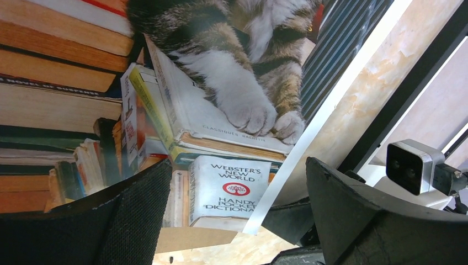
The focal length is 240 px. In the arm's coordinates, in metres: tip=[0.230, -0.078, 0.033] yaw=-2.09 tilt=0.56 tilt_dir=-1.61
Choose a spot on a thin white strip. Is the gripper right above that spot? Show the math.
Thin white strip: at (386, 25)
Spot straight below the gripper: (222, 144)
Offset right in the image ≈ 0.137 m
Offset up in the image ≈ 0.065 m
Image right, in the arm's axes = (cos(yaw), sin(yaw)) = (cos(-2.09), sin(-2.09)) = (-0.496, -0.868)
Image up, in the arm's axes = (-sin(yaw), cos(yaw)) = (0.868, -0.496)
Move = offset right × image right + offset up × image up = 0.137 × (-0.496, -0.868) + 0.065 × (0.868, -0.496) = (-0.012, -0.151) m
New position = tip + move = (0.230, -0.078) + (-0.012, -0.151) = (0.218, -0.229) m
Length of the move = √((-0.012)² + (-0.151)²) = 0.151 m
Lined up (within 0.02 m)? 0.151 ≥ 0.02, so no
